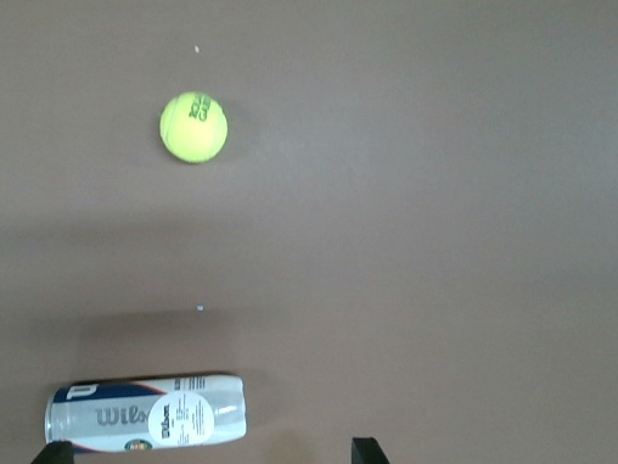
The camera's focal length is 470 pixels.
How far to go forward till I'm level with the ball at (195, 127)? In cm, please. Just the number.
31.4

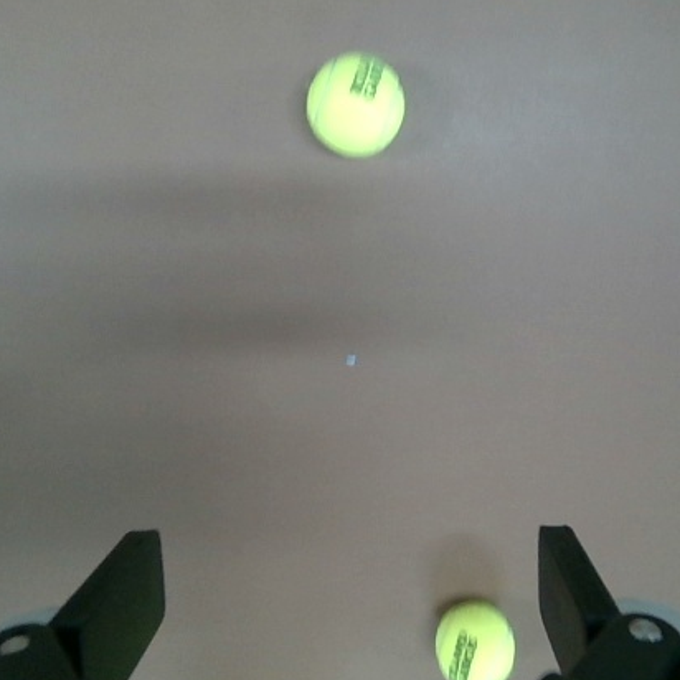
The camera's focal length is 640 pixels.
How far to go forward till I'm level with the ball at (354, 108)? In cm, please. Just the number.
28.1

